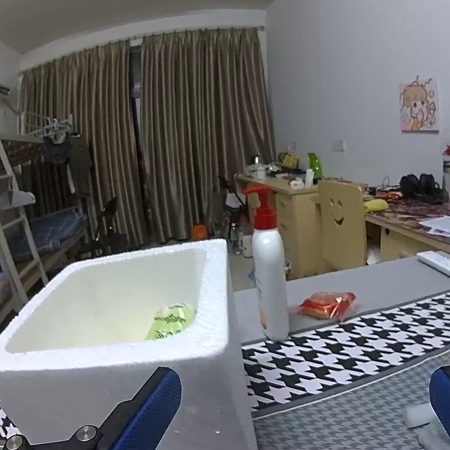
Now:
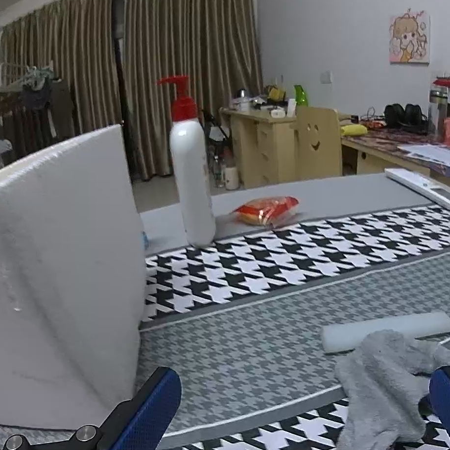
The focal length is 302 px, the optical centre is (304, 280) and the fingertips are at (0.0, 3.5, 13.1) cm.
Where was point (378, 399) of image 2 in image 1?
out of view
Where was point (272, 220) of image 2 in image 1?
[338, 316]
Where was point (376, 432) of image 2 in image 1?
out of view
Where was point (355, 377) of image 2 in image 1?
[435, 443]
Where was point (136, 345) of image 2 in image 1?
[253, 433]
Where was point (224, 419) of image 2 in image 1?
out of view
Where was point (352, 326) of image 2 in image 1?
[424, 406]
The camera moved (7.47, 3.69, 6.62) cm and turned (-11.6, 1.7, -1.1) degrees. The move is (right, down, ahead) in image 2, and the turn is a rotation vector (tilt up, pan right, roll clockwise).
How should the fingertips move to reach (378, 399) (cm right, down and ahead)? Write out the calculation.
Same point in image 1: out of view, so can't triangulate
Estimated depth ~ 15.5 cm
Right of the camera ~ 4.1 cm
Down from the camera ~ 6.6 cm
From the fingertips = (right, down, depth) - fingertips = (4.1, 6.6, 15.5) - (0.0, 3.5, 13.1) = (4.1, 3.1, 2.4) cm
Is that point where the fingertips would close? no
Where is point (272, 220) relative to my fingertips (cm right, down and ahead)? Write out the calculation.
Same point in image 1: (338, 316)
Lens distortion: small
With the camera's turn undone = (338, 316) rotated by (11.6, -1.7, 1.1) degrees = (329, 255)
Parallax in x = 329 - 272 = 57 px
Pixels from centre = 329 - 304 = 25 px
Depth = (focal length * move right - pixels from centre * move ahead) / parallax = (302 * 7.47 - 25 * 6.62) / 57 = (2255.94 - 165.5) / 57 = 2090.44 / 57 = 36.7 cm
Right of the camera ~ -4.0 cm
Down from the camera ~ -7.4 cm
From the fingertips = (right, down, depth) - fingertips = (-4.0, -7.4, 36.7) - (0.0, 3.5, 13.1) = (-4.0, -10.9, 23.6) cm
Is that point where the fingertips would close? no
